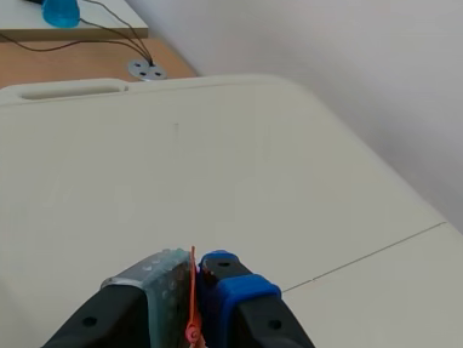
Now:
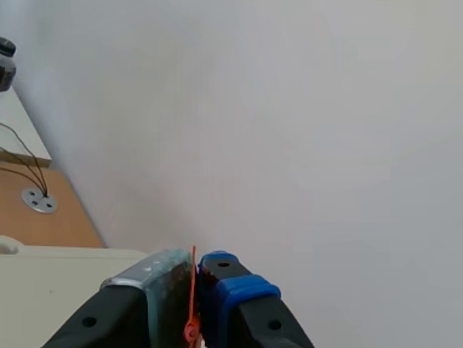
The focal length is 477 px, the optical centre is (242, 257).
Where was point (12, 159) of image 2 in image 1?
[109, 34]
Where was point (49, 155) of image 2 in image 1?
[145, 24]
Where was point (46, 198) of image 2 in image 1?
[153, 67]
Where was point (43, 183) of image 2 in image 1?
[146, 53]
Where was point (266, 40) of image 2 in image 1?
out of view
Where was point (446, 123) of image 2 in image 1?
out of view
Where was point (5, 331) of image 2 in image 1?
[134, 170]
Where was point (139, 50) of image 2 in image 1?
out of view
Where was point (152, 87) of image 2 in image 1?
out of view
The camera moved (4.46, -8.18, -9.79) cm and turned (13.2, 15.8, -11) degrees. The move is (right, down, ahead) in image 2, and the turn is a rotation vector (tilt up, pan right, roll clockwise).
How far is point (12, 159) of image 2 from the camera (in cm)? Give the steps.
In image 1: (109, 34)
Lens distortion: small
Corrected for the turn = (109, 34) rotated by (-13.2, -15.8, 11) degrees = (9, 107)
Shift in y = 107 - 159 = -52 px
Pixels from centre = 107 - 257 = -150 px
Depth = (focal length × move down - pixels from centre × move ahead) / shift = (477 × (-8.18) - (-150) × (-9.79)) / (-52) = (-3901.86 - 1468.5) / (-52) = -5370.36 / (-52) = 103.3 cm
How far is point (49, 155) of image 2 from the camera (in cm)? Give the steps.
In image 1: (145, 24)
Lens distortion: small
Corrected for the turn = (145, 24) rotated by (-13.2, -15.8, 11) degrees = (50, 109)
Shift in y = 109 - 155 = -46 px
Pixels from centre = 109 - 257 = -148 px
Depth = (focal length × move down - pixels from centre × move ahead) / shift = (477 × (-8.18) - (-148) × (-9.79)) / (-46) = (-3901.86 - 1448.92) / (-46) = -5350.78 / (-46) = 116.3 cm
